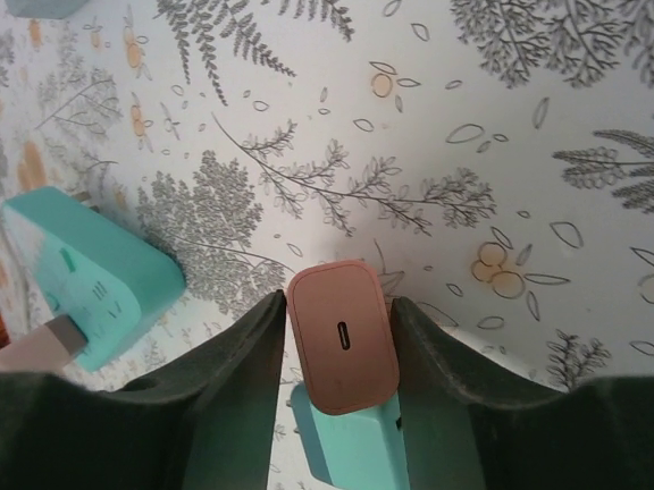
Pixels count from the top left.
How far apart, point to point, are the teal plug located at <358, 454> and the point at <235, 121>?
A) 14.0 cm
B) 8.8 cm
A) 14.0 cm
Can you tell me whether the point at <24, 102> or the teal plug located at <358, 454> is closer to the camera?
A) the teal plug located at <358, 454>
B) the point at <24, 102>
A) the teal plug located at <358, 454>
Depth to the point at <161, 1>, please.
A) 20.4 cm
B) 12.8 cm
C) 8.0 cm
D) 32.6 cm
A) 20.4 cm
Judge whether the point at <235, 121> lies more than 11 cm away from the camera.
A) No
B) Yes
B) Yes
How far into the scene is the point at <410, 208>, counting from the camera?
A) 6.8 cm
B) 30.4 cm
C) 14.4 cm
C) 14.4 cm
Estimate depth: the point at <15, 347>.
A) 13.4 cm
B) 28.6 cm
B) 28.6 cm
How far does the point at <259, 448> lie from the point of view of this shot?
A) 34.0 cm
B) 10.5 cm
C) 18.9 cm
D) 5.8 cm
B) 10.5 cm
Tell me the distance from the viewpoint to the point at <612, 278>.
A) 15.7 cm
B) 5.3 cm
C) 7.6 cm
D) 10.9 cm
D) 10.9 cm
